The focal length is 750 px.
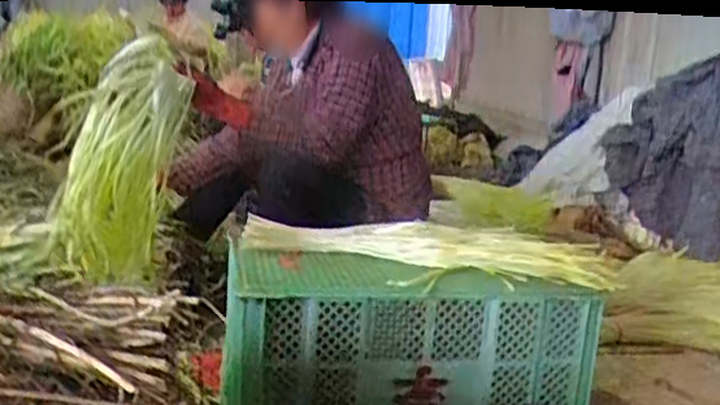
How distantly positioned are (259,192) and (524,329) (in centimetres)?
108.0

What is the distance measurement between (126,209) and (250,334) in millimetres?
486

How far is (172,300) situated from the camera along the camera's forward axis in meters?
0.785

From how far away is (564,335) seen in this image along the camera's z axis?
133.7cm

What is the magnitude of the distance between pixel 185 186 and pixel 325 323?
1.248 metres

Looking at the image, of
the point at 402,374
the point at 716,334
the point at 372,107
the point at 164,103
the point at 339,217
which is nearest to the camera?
the point at 402,374

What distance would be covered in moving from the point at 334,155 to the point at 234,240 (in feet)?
1.724

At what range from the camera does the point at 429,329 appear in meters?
1.293

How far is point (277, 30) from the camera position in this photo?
208.5 centimetres

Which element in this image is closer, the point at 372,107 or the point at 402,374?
the point at 402,374

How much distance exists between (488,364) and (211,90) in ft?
3.674

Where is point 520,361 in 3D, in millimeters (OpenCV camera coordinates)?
(283, 281, 1326)

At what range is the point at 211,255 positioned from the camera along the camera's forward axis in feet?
7.439

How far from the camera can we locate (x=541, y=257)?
1413mm

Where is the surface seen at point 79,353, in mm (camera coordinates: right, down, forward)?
(-261, 141, 699)

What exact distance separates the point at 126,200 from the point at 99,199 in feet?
0.191

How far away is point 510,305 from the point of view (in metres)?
1.301

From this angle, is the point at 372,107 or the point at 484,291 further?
the point at 372,107

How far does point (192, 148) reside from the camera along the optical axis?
7.417 ft

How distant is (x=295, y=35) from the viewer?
193.4cm

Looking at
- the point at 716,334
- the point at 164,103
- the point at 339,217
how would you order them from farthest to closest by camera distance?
the point at 339,217, the point at 716,334, the point at 164,103

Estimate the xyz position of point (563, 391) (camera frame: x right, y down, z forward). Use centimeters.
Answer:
(36.6, 34.1, 135.4)
